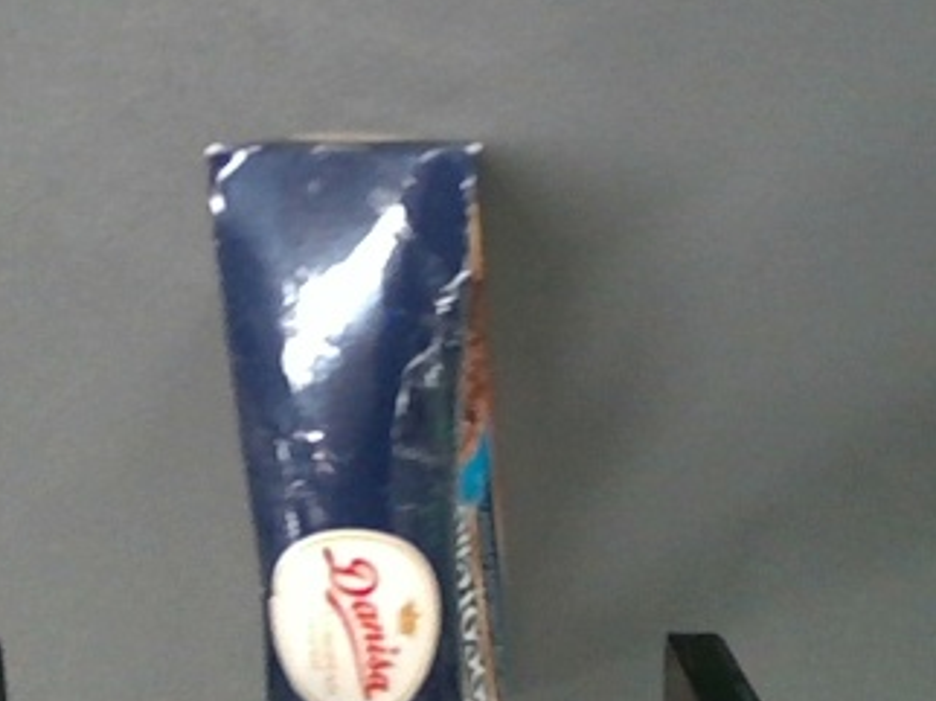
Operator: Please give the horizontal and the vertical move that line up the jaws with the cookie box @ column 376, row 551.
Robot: 0.3 inches to the right, 0.2 inches up.
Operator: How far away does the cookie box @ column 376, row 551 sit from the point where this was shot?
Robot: 7.2 inches.
